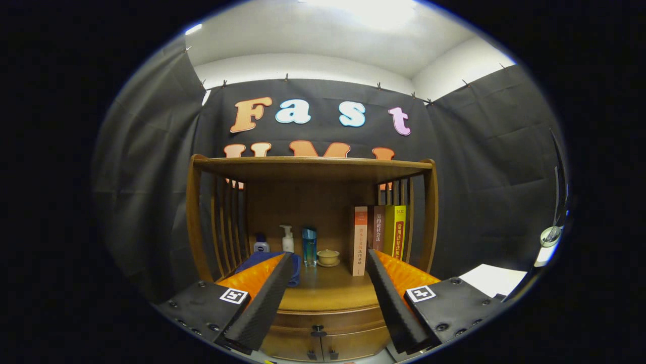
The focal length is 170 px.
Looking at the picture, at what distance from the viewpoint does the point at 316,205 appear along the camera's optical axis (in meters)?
0.644

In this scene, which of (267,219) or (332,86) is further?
(332,86)

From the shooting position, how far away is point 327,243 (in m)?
0.630

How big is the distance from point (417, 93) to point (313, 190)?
1854 mm

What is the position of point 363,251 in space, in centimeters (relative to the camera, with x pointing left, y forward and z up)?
(-11.3, 47.6, -22.5)

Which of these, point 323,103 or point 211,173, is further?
point 323,103

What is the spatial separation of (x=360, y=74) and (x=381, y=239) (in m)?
1.757

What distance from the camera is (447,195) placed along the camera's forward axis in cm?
105.9

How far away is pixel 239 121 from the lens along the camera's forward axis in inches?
34.55

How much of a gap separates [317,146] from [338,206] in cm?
49.6

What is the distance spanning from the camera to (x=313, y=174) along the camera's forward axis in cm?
44.8

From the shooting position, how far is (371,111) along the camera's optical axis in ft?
3.647

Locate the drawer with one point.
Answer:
(323, 324)

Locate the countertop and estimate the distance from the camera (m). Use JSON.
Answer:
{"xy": [331, 290], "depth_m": 0.382}

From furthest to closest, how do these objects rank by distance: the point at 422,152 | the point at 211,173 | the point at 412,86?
1. the point at 412,86
2. the point at 422,152
3. the point at 211,173

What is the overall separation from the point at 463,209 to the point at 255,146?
4.935ft

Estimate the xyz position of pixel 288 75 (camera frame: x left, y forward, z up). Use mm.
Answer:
(350, 1103, 1154)

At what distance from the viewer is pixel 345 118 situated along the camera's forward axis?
105.7 centimetres

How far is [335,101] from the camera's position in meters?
1.071
